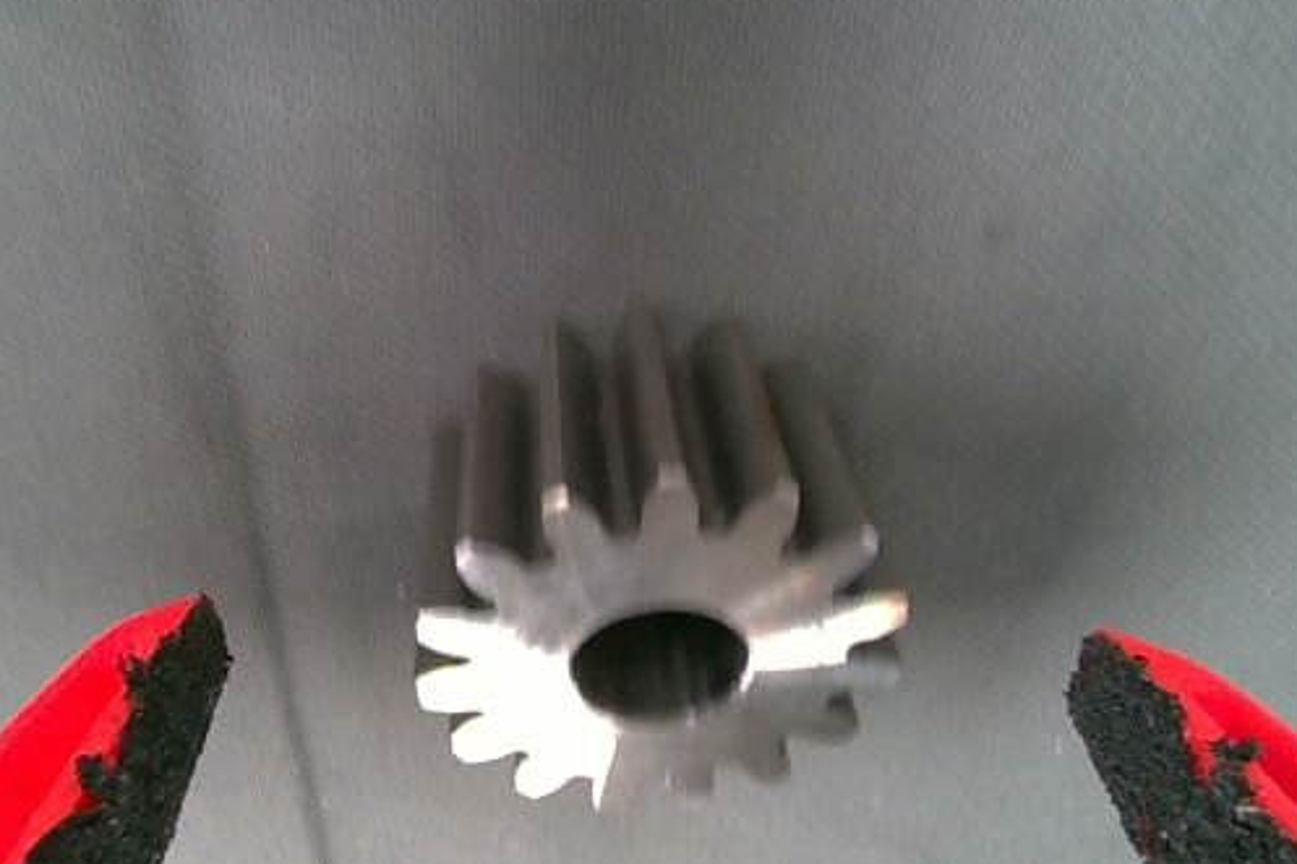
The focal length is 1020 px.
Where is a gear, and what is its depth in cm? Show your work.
Position in the image: (653, 544)
Endpoints: (416, 599), (865, 516)
Span in the image = √((865 - 416)² + (599 - 516)²) = 457 px
Real span ≈ 3.6 cm
Depth = focal length · real span / span in the image = 1020 · 3.6 / 457 = 8.0 cm
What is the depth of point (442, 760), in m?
0.13
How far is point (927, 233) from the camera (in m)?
0.09
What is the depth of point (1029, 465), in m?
0.10
